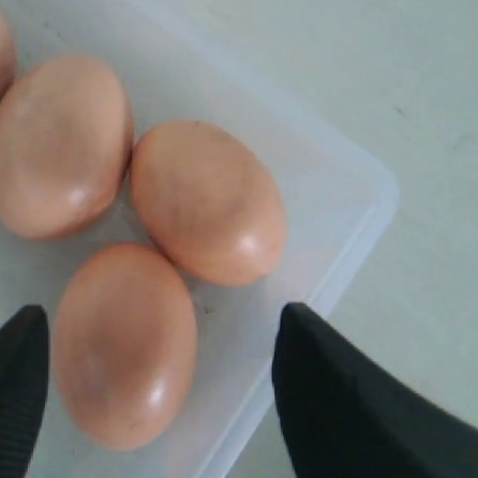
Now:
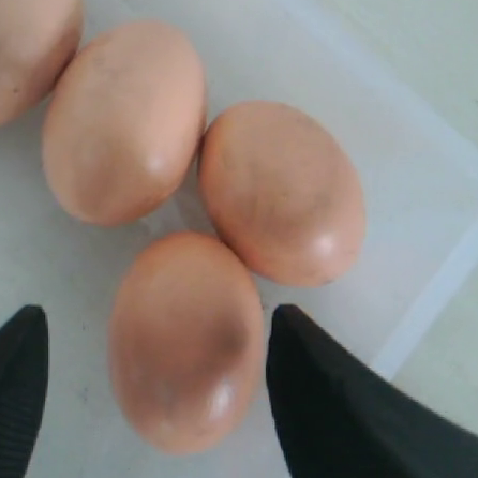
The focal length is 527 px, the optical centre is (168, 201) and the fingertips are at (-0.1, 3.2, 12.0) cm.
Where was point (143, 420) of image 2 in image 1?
[87, 416]
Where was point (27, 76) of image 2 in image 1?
out of view
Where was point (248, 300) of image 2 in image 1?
[180, 302]
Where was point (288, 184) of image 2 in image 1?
[208, 193]
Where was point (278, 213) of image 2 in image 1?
[199, 220]
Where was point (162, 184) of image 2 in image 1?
[94, 201]
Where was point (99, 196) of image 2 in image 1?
[37, 216]
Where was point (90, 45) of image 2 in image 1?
[21, 78]
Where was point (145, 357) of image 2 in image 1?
[86, 359]
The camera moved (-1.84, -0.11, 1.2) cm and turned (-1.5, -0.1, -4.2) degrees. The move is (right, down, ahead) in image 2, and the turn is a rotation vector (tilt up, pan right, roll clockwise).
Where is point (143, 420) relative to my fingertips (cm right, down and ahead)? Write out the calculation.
Same point in image 1: (87, 416)
Lens distortion: small
With the camera's turn undone = (87, 416) rotated by (1.5, 0.1, 4.2) degrees = (74, 394)
Disparity in x = 74 - 143 = -69 px
Pixels from centre = 74 - 168 = -94 px
Depth = (focal length * move right - pixels from centre * move ahead) / disparity = (527 * (-1.84) - (-94) * 1.2) / (-69) = (-969.68 - (-112.8)) / (-69) = -856.88 / (-69) = 12.4 cm
Right of the camera = (x - centre x) * depth / focal length = (143 - 168) * 12.4 / 527 = -0.6 cm
Down from the camera = (y - centre y) * depth / focal length = (420 - 201) * 12.4 / 527 = 5.2 cm
Offset = (right, down, depth) - fingertips = (-0.6, 5.2, 12.4) - (-0.1, 3.2, 12.0) = (-0.5, 2.0, 0.4) cm
Between the fingers? no
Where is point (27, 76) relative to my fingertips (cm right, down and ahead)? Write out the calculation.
Same point in image 1: out of view, so can't triangulate
Depth by eye ≈ 13.6 cm
Right of the camera = (x - centre x) * depth / focal length = (27 - 168) * 13.6 / 527 = -3.6 cm
Down from the camera = (y - centre y) * depth / focal length = (76 - 201) * 13.6 / 527 = -3.2 cm
Offset = (right, down, depth) - fingertips = (-3.6, -3.2, 13.6) - (-0.1, 3.2, 12.0) = (-3.5, -6.4, 1.6) cm
Between the fingers? no
